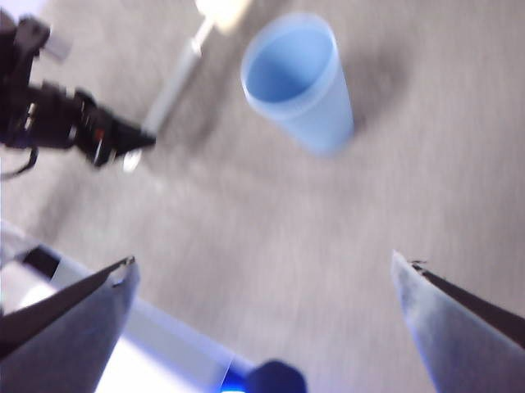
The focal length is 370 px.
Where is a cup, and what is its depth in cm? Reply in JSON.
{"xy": [292, 75], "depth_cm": 35.5}
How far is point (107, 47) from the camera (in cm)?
62.2
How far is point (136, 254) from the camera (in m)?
0.45
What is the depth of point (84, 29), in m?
0.67
